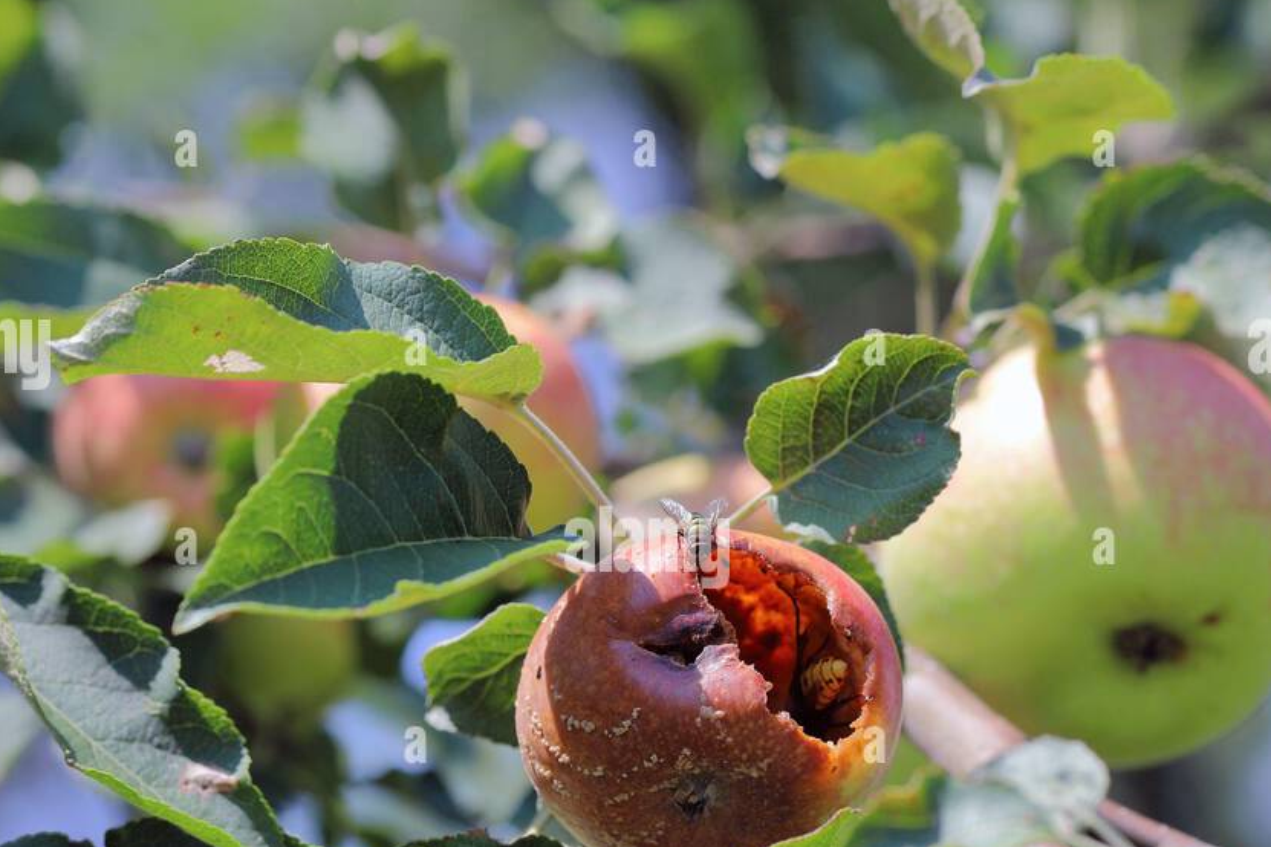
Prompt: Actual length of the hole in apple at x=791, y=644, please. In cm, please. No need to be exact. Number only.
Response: 3

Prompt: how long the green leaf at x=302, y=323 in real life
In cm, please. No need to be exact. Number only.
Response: 7

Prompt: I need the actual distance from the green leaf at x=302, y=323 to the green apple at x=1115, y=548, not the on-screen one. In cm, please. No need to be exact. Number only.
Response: 18

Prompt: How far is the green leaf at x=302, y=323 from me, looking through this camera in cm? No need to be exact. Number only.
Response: 41

